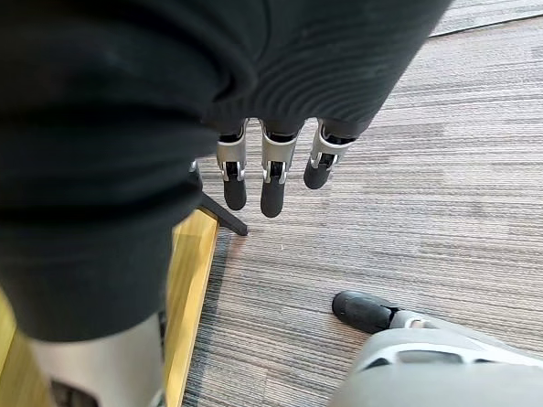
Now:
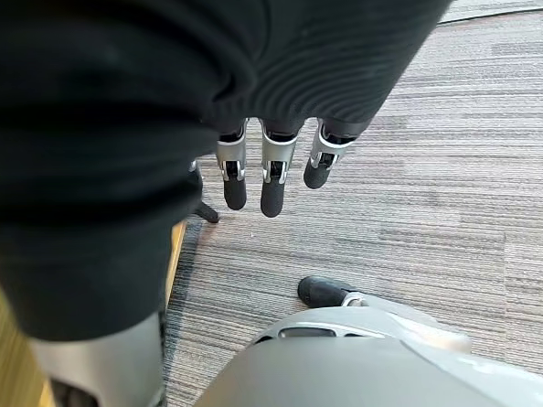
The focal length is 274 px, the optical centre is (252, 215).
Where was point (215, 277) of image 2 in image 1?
[245, 291]
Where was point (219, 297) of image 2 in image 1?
[250, 311]
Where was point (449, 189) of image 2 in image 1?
[494, 199]
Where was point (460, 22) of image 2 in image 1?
[495, 26]
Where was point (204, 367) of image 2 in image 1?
[235, 383]
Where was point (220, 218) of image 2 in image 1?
[249, 230]
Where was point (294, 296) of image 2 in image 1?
[328, 312]
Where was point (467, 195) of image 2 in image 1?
[515, 205]
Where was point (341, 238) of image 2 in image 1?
[377, 251]
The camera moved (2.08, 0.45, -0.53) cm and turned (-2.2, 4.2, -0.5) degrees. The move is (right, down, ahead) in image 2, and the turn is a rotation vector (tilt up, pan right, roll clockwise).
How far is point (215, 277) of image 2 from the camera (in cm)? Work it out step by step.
In image 1: (245, 291)
Lens distortion: small
Without the rotation = (245, 291) rotated by (2.2, -4.2, 0.5) degrees = (224, 280)
Parallax in x = 224 - 215 = 9 px, too small to triangulate
Estimated depth ≈ 59.8 cm
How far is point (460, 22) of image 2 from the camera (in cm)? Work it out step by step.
In image 1: (495, 26)
Lens distortion: too large to triangulate
Estimated depth ≈ 57.9 cm
